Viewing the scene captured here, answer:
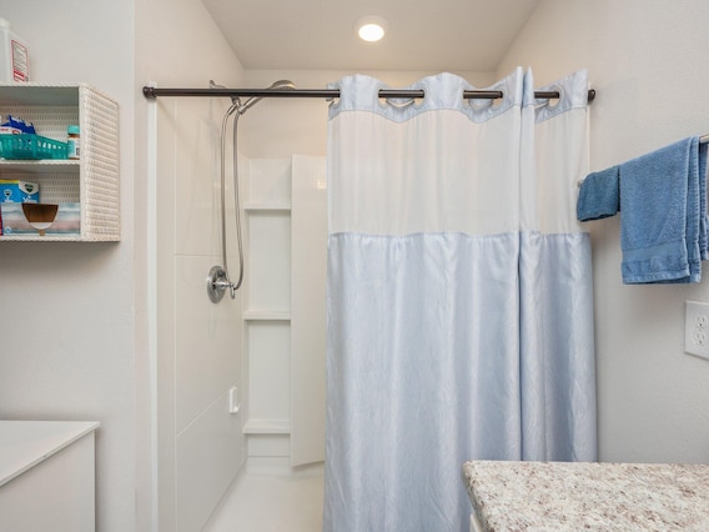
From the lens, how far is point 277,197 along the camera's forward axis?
85.8 inches

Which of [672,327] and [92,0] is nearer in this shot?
[672,327]

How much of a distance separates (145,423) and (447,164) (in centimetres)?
141

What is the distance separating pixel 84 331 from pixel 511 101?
1671 millimetres

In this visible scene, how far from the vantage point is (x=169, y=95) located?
4.15 feet

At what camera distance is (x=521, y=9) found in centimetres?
164

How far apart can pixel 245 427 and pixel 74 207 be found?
62.7 inches

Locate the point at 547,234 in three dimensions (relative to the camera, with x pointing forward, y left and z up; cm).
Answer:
(123, -70, 12)

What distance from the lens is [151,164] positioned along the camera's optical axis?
130 cm

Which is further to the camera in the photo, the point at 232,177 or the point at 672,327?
the point at 232,177

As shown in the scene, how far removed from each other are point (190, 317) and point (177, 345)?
0.14 m

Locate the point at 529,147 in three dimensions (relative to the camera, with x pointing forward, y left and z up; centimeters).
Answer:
(120, -62, 42)

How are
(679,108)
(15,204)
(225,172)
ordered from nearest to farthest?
(679,108) < (15,204) < (225,172)

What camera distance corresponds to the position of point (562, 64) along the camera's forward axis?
4.63ft

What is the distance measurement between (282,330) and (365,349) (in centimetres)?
110

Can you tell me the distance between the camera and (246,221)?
7.15 feet

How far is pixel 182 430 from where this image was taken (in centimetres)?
147

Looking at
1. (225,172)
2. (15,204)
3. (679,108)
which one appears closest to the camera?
(679,108)

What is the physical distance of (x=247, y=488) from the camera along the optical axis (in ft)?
6.56

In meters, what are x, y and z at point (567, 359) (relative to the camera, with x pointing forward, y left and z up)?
(1.20, -0.76, -0.33)

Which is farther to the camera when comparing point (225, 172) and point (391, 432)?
point (225, 172)

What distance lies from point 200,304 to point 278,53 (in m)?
1.52

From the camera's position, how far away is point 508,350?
1175 millimetres
